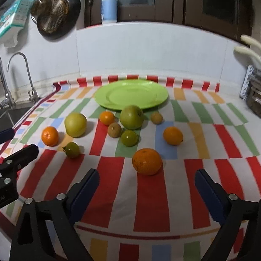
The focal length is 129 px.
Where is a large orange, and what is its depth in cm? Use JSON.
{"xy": [147, 161], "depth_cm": 16.9}
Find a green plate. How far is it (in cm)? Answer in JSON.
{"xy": [131, 96], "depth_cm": 37.5}
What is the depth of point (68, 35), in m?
0.33
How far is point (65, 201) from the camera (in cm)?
6.0
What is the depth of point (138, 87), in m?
0.42
